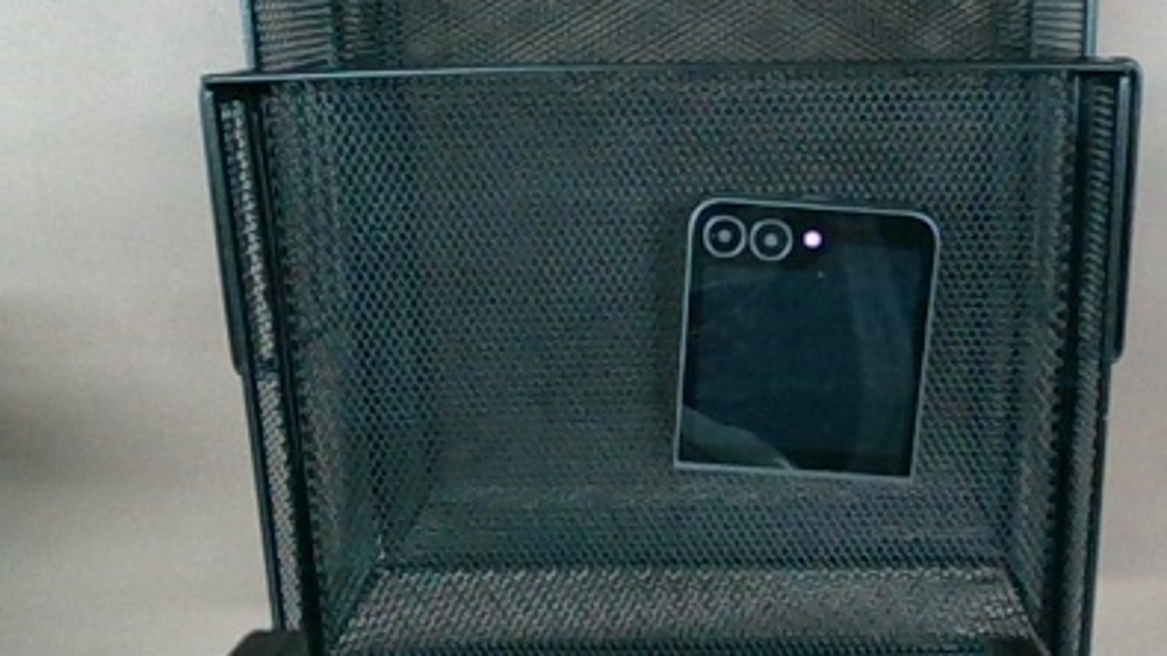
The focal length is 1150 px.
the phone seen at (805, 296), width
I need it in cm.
7.1
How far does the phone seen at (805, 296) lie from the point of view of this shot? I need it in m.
0.331
